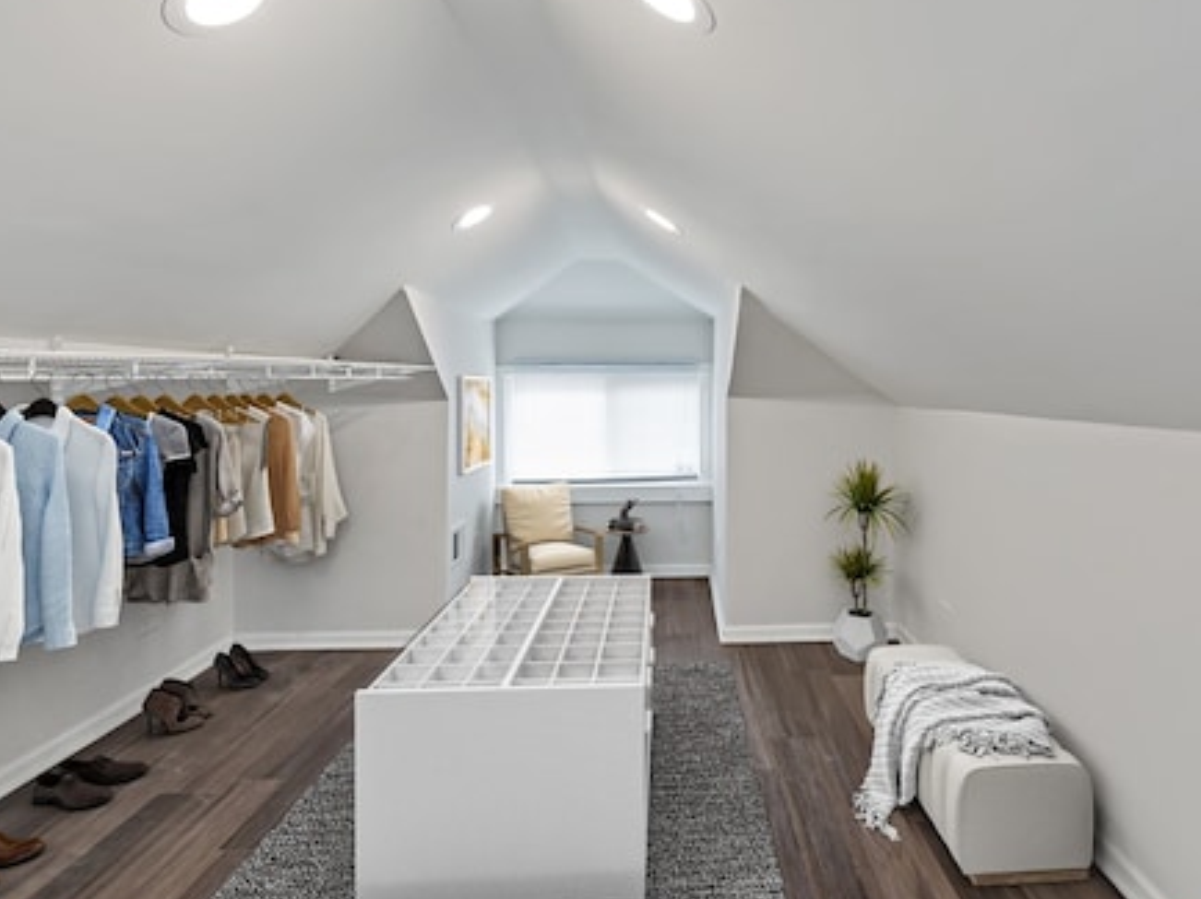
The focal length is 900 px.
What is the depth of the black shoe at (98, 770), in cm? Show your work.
Edge pixels: (60, 763), (144, 777)
Actual span parallel to the image plane ≈ 33.8 cm
Span in the image = √((144 - 60)² + (777 - 763)²) = 85 px
Depth = focal length × actual span / span in the image = 900 × 33.8 / 85 = 357.9 cm
